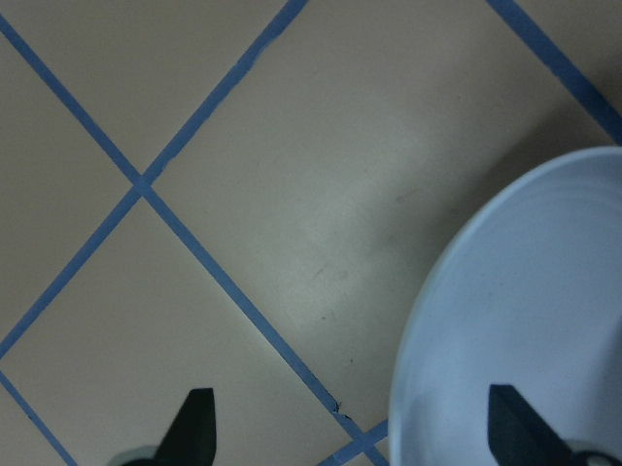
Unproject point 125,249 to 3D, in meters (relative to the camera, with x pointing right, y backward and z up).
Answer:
(-0.137, -0.329, -0.010)

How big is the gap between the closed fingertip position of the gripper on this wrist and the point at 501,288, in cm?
9.6

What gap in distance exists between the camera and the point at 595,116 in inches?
9.16

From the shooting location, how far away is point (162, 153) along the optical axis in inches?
12.06

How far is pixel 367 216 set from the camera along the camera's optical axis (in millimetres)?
275

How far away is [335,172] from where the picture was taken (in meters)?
0.276

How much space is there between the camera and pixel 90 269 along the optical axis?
34.2cm

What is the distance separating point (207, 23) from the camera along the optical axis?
281 millimetres

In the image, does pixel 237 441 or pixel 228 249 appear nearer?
pixel 228 249

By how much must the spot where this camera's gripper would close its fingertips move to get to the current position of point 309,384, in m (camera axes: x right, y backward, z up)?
(-0.015, -0.147, -0.045)

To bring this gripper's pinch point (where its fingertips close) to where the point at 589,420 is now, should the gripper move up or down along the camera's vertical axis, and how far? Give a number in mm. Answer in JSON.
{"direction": "down", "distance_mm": 38}

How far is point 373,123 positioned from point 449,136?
44 millimetres

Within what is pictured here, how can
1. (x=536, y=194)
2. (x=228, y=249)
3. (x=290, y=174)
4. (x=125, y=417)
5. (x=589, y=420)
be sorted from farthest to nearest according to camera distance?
(x=125, y=417) → (x=228, y=249) → (x=290, y=174) → (x=589, y=420) → (x=536, y=194)

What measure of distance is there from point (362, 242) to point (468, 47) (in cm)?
12.4

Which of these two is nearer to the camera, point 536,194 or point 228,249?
point 536,194

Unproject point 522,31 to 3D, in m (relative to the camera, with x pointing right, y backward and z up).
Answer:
(0.109, -0.235, 0.106)

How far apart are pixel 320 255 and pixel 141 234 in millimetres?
133

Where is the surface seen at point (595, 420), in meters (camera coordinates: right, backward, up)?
(0.143, -0.228, -0.095)

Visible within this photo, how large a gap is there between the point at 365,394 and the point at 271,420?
0.243ft

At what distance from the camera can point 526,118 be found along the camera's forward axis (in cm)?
24.2

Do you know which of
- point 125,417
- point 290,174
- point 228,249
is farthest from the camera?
point 125,417

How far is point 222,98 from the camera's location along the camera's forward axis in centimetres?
28.7

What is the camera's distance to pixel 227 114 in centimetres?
28.8

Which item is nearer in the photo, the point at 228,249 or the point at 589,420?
the point at 589,420

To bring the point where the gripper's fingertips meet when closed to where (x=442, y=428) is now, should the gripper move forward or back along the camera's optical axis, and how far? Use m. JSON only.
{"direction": "forward", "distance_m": 0.044}

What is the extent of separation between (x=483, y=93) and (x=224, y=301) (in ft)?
0.686

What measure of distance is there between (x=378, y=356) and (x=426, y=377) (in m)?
0.096
